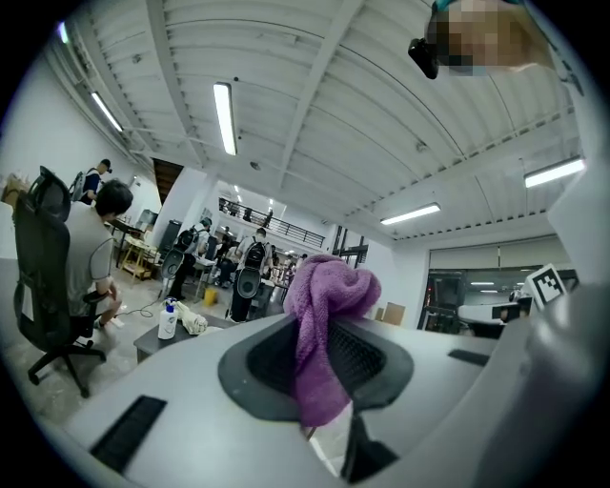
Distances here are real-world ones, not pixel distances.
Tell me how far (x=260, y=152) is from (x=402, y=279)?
4.396 metres

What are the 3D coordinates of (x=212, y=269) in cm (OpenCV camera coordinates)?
(-203.8, 51.7, 270.0)

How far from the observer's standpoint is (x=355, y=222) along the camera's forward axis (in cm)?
362.7

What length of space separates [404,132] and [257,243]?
2.403 m

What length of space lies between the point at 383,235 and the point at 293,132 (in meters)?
3.580

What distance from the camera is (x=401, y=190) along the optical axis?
2.040 meters

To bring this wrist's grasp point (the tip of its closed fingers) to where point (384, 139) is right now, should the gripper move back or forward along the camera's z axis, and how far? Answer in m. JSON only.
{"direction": "forward", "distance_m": 1.241}

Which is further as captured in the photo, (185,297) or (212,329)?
(185,297)

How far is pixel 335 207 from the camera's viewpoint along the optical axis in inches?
131.62

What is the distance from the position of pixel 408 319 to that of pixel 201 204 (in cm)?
543.1

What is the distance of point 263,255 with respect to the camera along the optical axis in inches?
85.84

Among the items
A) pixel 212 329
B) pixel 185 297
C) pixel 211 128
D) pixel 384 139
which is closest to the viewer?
pixel 212 329

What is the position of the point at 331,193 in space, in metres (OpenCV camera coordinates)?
(0.463, -1.046, 2.847)

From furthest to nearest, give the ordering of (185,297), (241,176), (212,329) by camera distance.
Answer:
(241,176) → (185,297) → (212,329)

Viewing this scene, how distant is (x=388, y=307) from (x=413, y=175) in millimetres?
3346

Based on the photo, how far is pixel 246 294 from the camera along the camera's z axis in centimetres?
196.7

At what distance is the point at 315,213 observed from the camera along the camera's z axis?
11.050 feet

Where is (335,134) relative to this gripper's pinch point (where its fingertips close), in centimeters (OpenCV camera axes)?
(32.0, -142.5, 141.8)

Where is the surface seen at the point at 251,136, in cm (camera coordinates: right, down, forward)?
(-88.7, -167.3, 183.8)

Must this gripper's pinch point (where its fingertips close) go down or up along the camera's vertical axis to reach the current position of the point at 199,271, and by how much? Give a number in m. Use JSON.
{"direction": "down", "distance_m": 0.472}

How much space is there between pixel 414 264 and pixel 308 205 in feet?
10.260

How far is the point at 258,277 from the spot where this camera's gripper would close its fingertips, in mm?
2180

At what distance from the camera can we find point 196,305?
2.034m

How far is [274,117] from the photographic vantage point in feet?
4.781

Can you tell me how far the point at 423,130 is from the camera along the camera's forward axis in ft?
3.361

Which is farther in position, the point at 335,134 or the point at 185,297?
the point at 185,297
